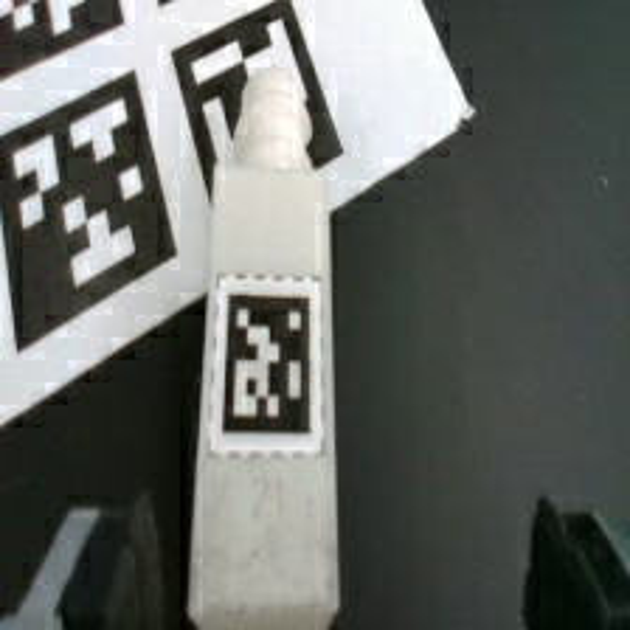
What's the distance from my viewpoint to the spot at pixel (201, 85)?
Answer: 16.0 cm
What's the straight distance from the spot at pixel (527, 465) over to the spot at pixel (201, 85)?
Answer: 13.0 cm
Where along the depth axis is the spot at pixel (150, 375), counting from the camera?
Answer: 13.1 cm
